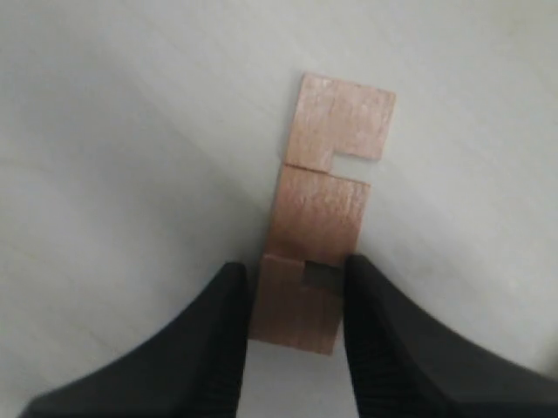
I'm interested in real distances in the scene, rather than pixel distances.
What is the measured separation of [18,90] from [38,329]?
0.227ft

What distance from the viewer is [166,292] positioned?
0.413ft

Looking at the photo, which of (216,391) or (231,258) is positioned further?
(231,258)

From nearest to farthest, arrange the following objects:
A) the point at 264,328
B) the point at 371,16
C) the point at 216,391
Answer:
1. the point at 216,391
2. the point at 264,328
3. the point at 371,16

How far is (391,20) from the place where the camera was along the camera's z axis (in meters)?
0.12

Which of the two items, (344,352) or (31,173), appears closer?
(344,352)

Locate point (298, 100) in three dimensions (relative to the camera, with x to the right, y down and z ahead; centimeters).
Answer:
(0.5, -2.5, 11.5)

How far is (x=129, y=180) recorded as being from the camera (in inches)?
4.82

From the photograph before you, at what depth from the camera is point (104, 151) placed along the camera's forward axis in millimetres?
122

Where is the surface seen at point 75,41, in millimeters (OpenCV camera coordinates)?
(-55, -41, 119)

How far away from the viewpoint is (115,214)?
4.87 inches

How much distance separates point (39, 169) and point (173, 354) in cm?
7.9

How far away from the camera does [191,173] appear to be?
0.400ft

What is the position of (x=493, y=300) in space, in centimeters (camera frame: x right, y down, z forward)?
(6.2, 3.1, 12.5)

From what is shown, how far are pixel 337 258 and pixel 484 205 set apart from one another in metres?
0.04

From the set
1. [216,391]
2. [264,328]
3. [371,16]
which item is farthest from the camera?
[371,16]

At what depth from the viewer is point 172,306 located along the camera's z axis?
12.6 cm

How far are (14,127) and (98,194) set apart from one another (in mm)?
29

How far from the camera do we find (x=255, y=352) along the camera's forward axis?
2.81 inches

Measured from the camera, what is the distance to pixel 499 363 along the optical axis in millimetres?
67

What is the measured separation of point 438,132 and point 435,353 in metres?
0.07

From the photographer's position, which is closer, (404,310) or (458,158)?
(404,310)

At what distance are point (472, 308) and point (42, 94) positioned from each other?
0.14 metres
